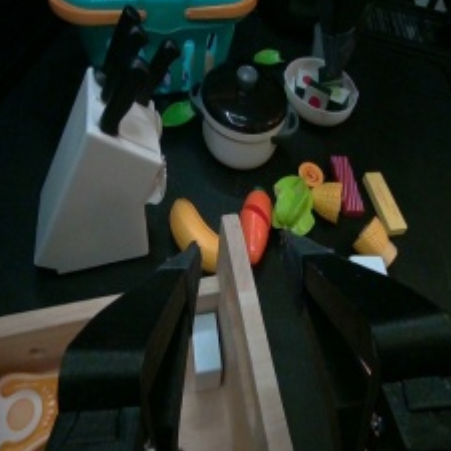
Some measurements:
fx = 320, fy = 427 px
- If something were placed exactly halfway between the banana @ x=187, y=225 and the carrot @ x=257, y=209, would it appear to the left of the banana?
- no
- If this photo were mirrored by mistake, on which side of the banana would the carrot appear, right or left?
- left
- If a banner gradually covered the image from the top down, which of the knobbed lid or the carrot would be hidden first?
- the knobbed lid
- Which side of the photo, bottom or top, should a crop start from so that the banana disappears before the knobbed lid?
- bottom
